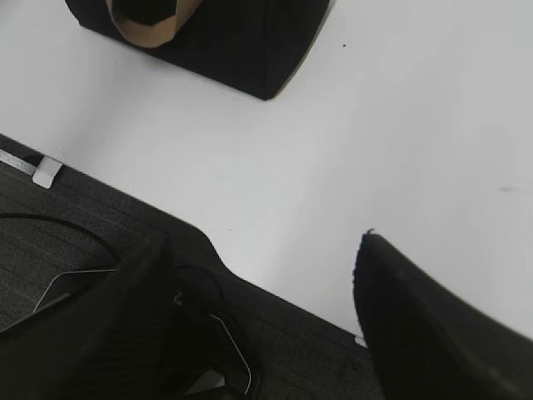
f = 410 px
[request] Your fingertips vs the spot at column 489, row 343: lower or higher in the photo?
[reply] Higher.
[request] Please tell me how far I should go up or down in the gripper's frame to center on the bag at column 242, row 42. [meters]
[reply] 0.037 m up.
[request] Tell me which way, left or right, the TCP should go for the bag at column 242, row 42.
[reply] Left.
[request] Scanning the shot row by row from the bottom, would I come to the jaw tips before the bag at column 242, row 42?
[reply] Yes.
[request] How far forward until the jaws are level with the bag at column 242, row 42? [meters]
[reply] 0.283 m.
